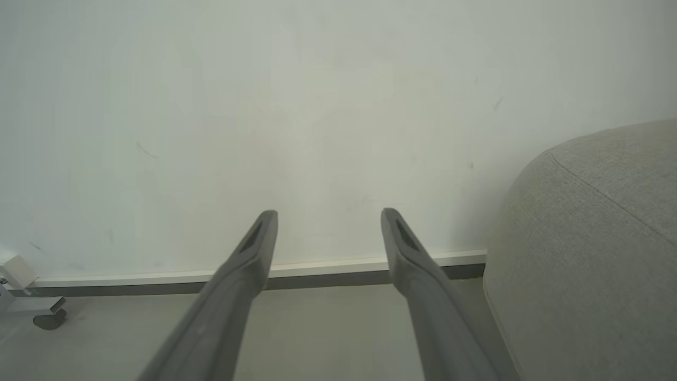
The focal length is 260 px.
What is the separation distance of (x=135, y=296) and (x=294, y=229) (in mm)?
493

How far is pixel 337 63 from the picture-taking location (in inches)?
13.35

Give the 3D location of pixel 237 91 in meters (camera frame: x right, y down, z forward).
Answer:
(-0.147, -0.171, 0.371)

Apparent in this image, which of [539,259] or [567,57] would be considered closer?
[539,259]

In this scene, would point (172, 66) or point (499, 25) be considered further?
point (172, 66)

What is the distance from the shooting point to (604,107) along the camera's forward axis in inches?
12.99

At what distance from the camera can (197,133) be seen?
16.16 inches

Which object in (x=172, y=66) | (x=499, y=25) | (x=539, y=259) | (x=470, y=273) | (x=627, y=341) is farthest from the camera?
(x=470, y=273)

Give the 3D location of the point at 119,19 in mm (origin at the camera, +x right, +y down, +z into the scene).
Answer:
(-301, -261, 336)

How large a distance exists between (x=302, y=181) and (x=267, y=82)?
15.5 cm

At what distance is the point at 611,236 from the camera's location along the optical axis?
0.568ft

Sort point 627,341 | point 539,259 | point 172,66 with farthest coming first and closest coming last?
point 172,66 > point 539,259 > point 627,341

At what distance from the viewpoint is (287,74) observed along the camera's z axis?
1.158 ft

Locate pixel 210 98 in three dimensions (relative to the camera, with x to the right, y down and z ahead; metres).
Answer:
(-0.190, -0.166, 0.380)

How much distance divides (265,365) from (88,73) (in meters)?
0.550

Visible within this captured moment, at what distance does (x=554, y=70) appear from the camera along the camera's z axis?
316mm

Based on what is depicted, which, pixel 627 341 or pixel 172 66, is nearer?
pixel 627 341

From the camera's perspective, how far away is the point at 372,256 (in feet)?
1.669

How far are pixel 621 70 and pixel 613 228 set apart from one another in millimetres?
282

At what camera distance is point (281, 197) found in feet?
1.497

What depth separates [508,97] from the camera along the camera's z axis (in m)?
0.338

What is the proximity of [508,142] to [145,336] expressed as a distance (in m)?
0.775

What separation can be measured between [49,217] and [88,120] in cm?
30.1
